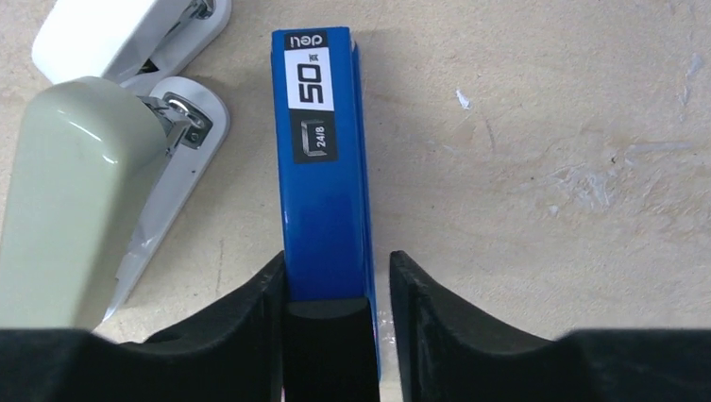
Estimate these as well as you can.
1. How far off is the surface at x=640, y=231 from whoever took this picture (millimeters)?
around 172mm
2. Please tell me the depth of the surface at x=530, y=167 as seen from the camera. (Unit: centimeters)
around 16.5cm
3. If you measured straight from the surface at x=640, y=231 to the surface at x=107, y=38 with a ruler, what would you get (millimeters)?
around 206mm
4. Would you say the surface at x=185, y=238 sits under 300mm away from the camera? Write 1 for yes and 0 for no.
1
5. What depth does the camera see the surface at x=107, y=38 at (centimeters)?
around 11.5cm
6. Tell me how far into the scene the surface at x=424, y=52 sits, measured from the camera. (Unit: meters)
around 0.156m
